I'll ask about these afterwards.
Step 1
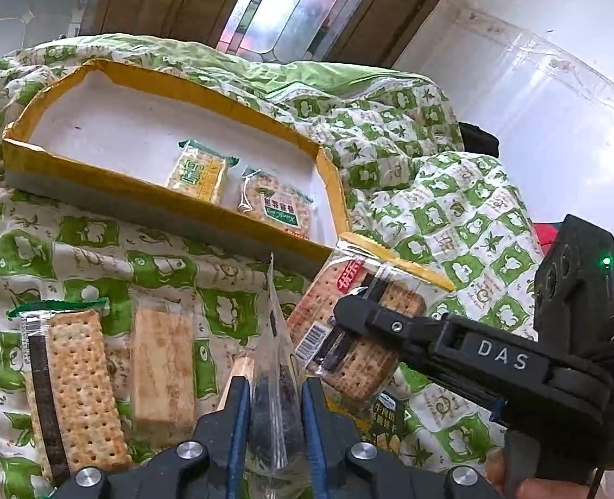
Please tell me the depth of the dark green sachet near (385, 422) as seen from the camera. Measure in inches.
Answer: 8.6
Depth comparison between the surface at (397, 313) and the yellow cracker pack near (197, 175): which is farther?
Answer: yellow cracker pack near (197, 175)
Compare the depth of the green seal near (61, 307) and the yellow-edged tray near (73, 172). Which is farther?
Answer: yellow-edged tray
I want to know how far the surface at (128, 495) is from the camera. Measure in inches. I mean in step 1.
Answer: 2.0
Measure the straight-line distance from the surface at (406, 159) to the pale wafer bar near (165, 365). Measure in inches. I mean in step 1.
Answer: 15.8
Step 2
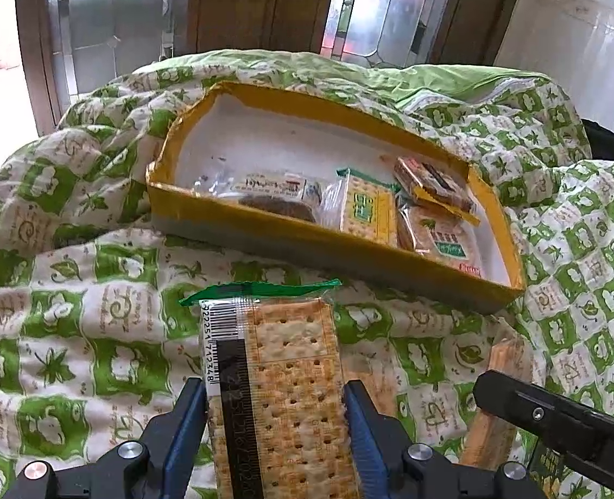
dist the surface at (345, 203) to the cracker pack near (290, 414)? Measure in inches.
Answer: 7.3
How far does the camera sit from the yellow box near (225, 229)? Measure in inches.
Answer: 8.1
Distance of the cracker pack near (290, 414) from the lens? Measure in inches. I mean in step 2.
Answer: 3.8
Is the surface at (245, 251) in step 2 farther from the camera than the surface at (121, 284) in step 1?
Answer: yes
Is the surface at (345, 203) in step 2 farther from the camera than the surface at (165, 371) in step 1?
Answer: yes
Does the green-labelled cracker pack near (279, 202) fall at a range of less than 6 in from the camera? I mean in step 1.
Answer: no
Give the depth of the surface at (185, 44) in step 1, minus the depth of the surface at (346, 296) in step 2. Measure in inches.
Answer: 11.2
